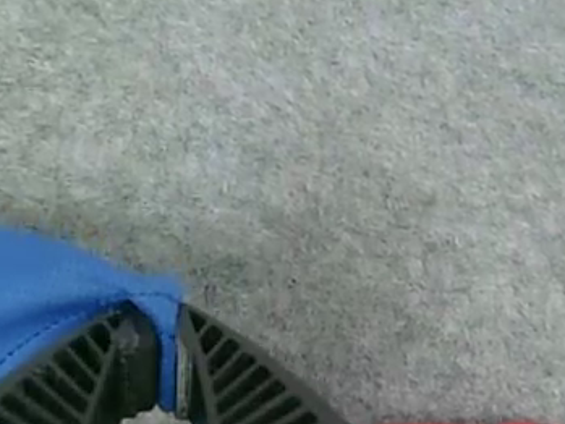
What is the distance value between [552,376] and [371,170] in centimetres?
11.1

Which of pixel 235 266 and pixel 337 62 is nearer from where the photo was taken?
pixel 235 266

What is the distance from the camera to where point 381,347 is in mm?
288

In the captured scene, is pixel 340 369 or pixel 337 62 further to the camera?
pixel 337 62

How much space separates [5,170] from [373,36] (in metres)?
0.183

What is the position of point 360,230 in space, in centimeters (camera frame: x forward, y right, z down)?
(30.5, 3.2, 0.8)

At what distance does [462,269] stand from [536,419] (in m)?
0.065

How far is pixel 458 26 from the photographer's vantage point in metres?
0.373

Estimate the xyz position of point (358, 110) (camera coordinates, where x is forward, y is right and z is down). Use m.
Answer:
(0.329, 0.034, -0.045)

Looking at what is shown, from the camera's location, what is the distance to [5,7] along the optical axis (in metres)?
0.283

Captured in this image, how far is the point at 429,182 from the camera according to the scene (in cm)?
32.9

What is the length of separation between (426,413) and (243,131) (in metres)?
0.131

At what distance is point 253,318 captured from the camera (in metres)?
0.272

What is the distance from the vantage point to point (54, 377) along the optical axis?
107 millimetres

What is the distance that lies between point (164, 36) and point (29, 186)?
0.298 feet

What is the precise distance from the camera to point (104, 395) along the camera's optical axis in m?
0.109

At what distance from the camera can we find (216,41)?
31.4 centimetres

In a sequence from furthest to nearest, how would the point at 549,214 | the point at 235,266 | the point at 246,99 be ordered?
the point at 549,214 > the point at 246,99 > the point at 235,266

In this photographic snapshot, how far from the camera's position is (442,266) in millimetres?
313

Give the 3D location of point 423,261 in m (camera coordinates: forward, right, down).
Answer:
(0.311, 0.058, 0.020)

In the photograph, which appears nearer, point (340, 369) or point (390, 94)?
point (340, 369)

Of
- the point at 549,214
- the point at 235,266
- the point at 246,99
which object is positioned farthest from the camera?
the point at 549,214

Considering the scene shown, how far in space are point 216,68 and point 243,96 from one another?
0.017 meters
